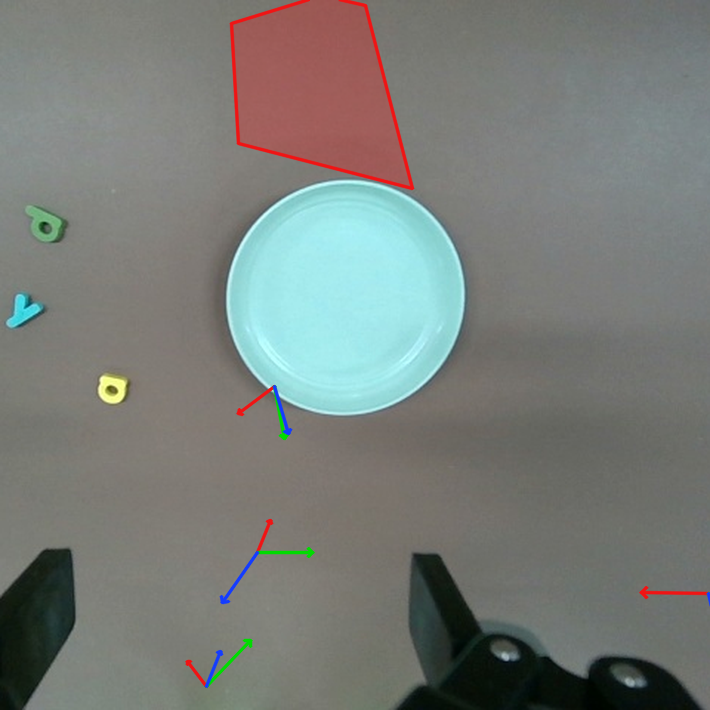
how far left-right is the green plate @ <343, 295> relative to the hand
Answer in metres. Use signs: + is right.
0.065
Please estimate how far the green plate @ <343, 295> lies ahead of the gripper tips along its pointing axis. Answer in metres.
0.344
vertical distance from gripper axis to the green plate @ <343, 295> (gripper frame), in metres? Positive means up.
0.074
